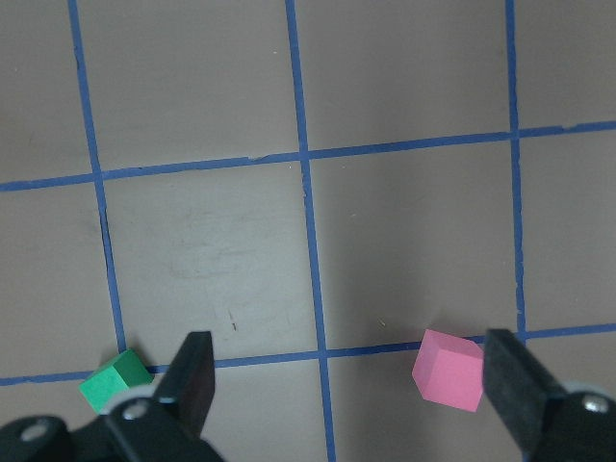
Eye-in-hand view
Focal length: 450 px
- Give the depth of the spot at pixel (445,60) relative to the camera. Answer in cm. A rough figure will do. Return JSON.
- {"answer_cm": 50}
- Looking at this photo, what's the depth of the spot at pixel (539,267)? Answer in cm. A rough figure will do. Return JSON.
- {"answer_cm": 52}
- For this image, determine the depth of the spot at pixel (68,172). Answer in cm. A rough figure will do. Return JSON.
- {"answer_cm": 51}
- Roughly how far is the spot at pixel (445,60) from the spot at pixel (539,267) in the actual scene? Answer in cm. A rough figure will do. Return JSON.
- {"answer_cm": 26}
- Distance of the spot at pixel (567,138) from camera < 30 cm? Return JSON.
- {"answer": false}
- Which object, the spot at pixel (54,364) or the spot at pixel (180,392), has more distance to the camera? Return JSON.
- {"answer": "spot at pixel (54,364)"}
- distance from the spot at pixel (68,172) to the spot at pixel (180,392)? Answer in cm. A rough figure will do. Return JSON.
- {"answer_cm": 48}
